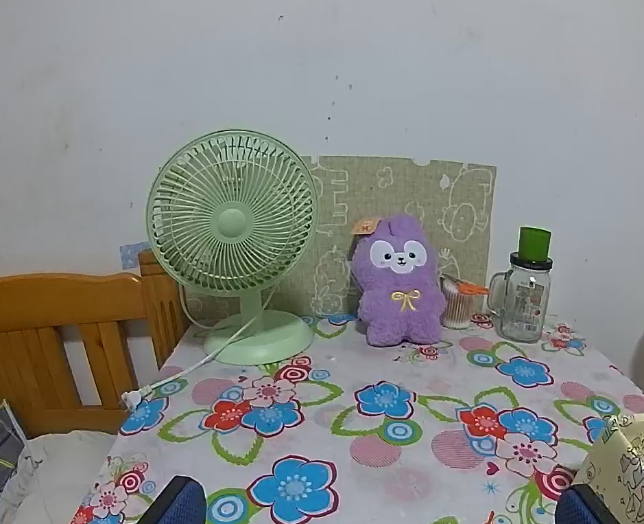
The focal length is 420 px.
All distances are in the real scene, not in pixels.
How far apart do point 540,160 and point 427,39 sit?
305mm

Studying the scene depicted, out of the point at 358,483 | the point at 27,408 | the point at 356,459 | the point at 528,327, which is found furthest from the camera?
the point at 27,408

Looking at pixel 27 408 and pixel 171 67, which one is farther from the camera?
pixel 27 408

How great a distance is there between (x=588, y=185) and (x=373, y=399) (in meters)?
0.613

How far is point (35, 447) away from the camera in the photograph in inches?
21.68

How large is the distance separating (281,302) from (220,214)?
0.312 metres

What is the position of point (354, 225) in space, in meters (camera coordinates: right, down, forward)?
(0.055, -0.064, 0.742)

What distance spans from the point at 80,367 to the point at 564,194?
1.044 metres

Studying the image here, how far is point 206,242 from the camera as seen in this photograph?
1.656ft

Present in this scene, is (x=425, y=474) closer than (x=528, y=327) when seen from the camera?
Yes

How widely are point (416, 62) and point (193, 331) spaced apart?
1.988 ft

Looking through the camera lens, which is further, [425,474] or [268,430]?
[268,430]

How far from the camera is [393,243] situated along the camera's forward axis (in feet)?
2.224

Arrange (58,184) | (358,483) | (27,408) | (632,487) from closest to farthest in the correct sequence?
(632,487)
(358,483)
(58,184)
(27,408)

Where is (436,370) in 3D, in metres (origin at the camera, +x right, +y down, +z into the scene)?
(0.158, 0.148, 0.553)

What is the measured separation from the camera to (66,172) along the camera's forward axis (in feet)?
2.298

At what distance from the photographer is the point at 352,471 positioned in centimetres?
36.7

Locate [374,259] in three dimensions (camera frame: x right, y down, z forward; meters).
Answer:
(0.083, -0.004, 0.664)

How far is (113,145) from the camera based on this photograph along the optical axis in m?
0.695

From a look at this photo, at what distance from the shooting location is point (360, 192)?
72.9 cm

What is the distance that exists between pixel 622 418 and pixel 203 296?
2.279ft

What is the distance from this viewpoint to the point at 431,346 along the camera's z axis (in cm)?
63.1

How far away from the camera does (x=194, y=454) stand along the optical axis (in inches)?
15.61
